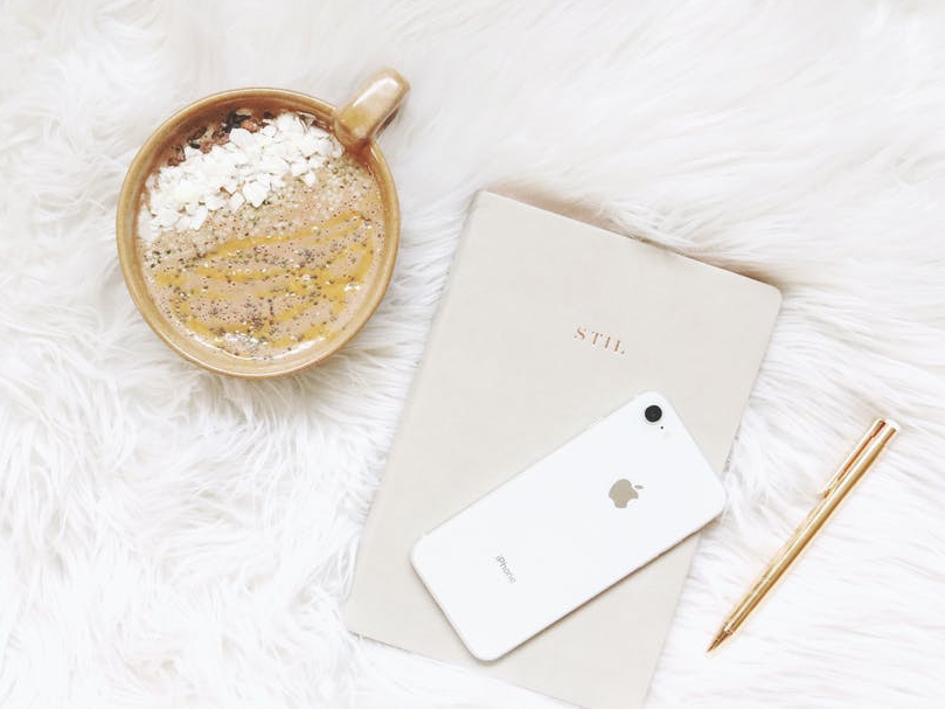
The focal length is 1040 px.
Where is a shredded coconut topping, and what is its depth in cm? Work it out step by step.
Pixel: (235, 172)
Edge pixels: (139, 215), (328, 132)
Size in pixels = sqrt((328 - 139)**2 + (215 - 132)**2) = 206 px
Real size ~ 9.1 cm
Depth = focal length * real size / size in pixels = 1040 * 9.1 / 206 = 45.9 cm
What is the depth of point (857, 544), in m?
0.481
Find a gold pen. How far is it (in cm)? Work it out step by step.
Pixel: (812, 522)
Edge pixels: (711, 648), (890, 422)
Size in pixels = sqrt((890 - 711)**2 + (648 - 422)**2) = 288 px
Real size ~ 13.3 cm
Depth = focal length * real size / size in pixels = 1040 * 13.3 / 288 = 48.0 cm
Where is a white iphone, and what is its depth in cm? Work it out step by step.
Pixel: (568, 527)
Edge pixels: (442, 609), (694, 445)
Size in pixels = sqrt((694 - 442)**2 + (609 - 445)**2) = 301 px
Real size ~ 13.9 cm
Depth = focal length * real size / size in pixels = 1040 * 13.9 / 301 = 48.0 cm
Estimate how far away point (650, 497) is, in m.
0.480
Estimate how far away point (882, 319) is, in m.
0.474
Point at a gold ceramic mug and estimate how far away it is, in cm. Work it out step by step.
Pixel: (278, 101)
Edge pixels: (158, 333), (393, 73)
Size in pixels = sqrt((393 - 158)**2 + (333 - 73)**2) = 350 px
Real size ~ 15.1 cm
Depth = focal length * real size / size in pixels = 1040 * 15.1 / 350 = 44.9 cm
